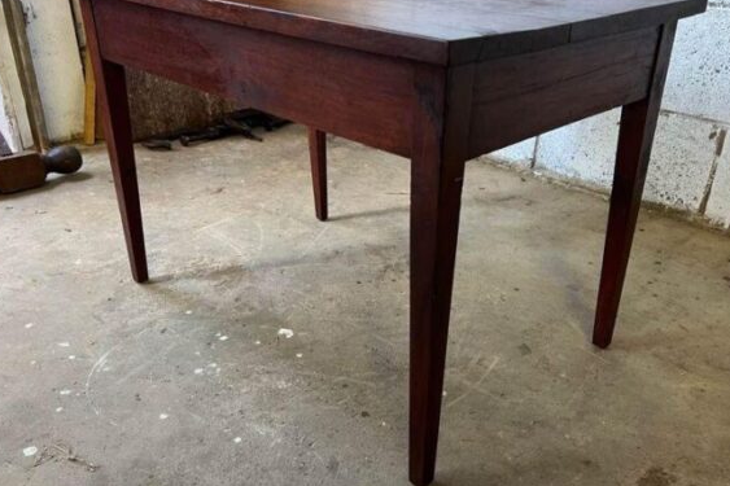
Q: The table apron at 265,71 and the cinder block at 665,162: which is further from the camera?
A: the cinder block
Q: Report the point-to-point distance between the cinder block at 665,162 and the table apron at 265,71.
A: The distance is about 1.03 metres.
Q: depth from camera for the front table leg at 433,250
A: That's 0.91 metres.
